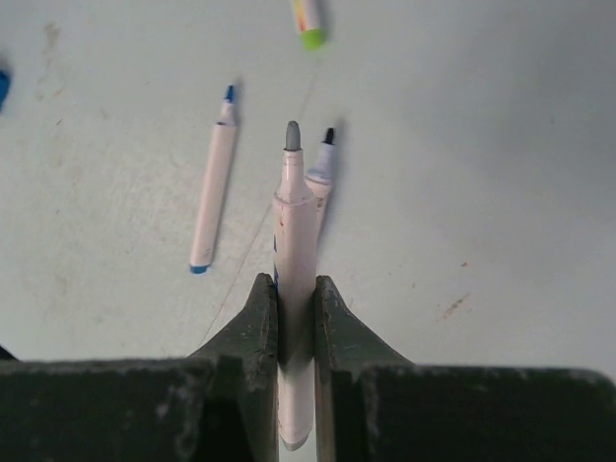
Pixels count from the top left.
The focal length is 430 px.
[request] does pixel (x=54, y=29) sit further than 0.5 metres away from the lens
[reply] Nope
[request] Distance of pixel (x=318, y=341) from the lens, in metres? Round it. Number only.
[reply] 0.10
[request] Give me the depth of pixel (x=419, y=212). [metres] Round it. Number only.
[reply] 0.21
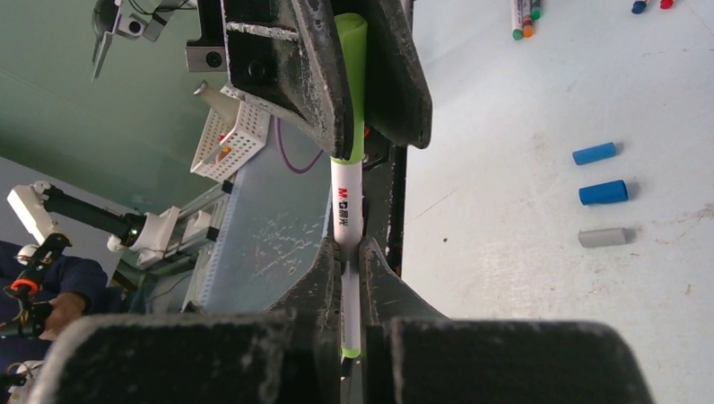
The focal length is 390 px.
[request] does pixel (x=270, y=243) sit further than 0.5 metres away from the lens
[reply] Yep
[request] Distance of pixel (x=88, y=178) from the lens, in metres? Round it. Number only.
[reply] 1.87
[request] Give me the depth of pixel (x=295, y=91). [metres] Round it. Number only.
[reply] 0.12
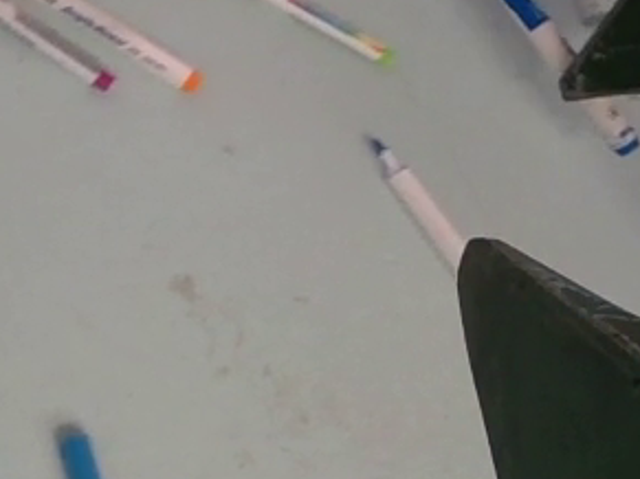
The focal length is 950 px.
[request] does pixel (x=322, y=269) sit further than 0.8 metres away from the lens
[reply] Nope
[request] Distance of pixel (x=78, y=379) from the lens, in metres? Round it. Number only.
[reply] 0.39
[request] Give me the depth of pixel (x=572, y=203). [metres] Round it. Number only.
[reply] 0.53
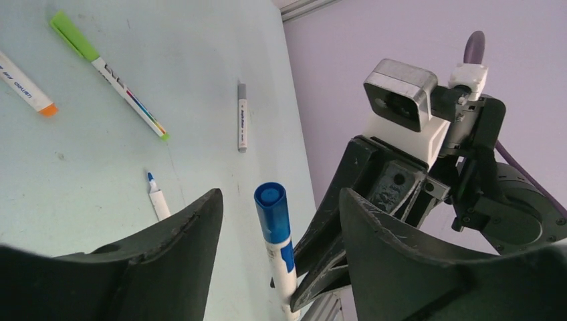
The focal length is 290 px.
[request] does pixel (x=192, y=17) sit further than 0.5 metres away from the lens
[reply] Nope
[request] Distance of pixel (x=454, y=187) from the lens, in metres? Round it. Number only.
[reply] 0.27
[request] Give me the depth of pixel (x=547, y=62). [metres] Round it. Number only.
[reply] 0.57
